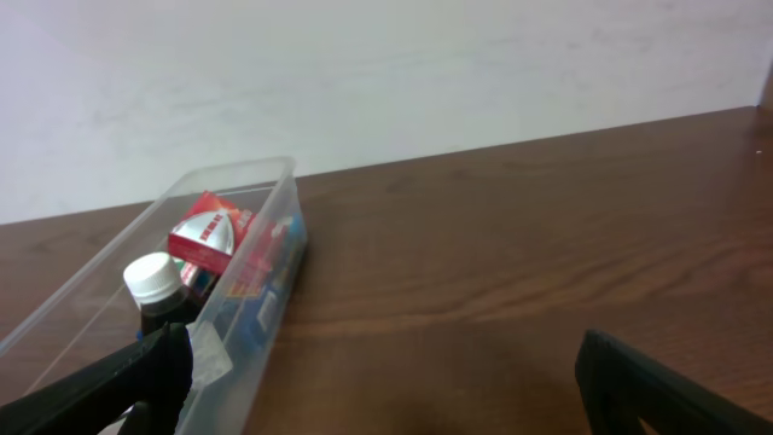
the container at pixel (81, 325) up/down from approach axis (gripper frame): down 12.0 cm
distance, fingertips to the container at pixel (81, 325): 29.4 cm
